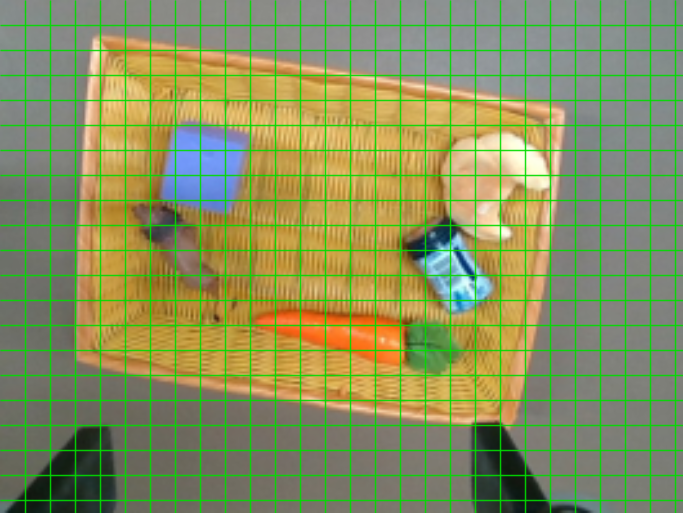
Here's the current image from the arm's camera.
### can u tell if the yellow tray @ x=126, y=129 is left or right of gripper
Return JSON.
{"estimate": "left"}

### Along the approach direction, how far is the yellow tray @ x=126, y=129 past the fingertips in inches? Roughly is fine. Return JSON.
{"estimate_in": 15}

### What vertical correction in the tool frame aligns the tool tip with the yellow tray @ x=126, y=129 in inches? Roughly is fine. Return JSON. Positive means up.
{"up_in": 3}

